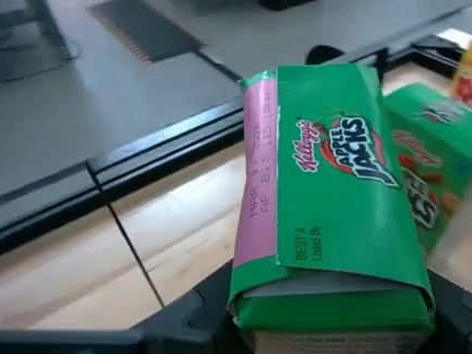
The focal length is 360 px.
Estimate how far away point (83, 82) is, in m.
2.437
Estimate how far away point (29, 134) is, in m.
2.023
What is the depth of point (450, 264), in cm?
33.2
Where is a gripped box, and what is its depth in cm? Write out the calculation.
Position in the image: (330, 208)
Endpoints: (238, 229), (415, 229)
Size in the image = 415 − 238 = 177 px
Real size ≈ 3.7 cm
Distance from the camera = focal length × real size ÷ size in the image = 360 × 3.7 ÷ 177 = 7.5 cm
